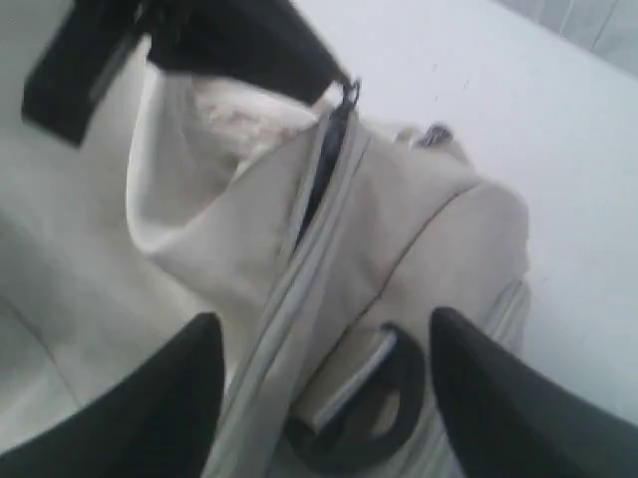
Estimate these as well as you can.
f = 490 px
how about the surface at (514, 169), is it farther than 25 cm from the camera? yes
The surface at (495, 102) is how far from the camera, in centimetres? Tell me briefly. Maybe 52.0 cm.
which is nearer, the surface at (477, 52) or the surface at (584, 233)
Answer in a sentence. Pretty sure it's the surface at (584, 233).
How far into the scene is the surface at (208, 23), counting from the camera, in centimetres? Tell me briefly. About 20.0 cm.
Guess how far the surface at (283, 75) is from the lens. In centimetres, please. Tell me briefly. Roughly 21.8 cm from the viewpoint.
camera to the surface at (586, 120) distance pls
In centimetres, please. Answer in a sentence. I'd estimate 50.4 cm.
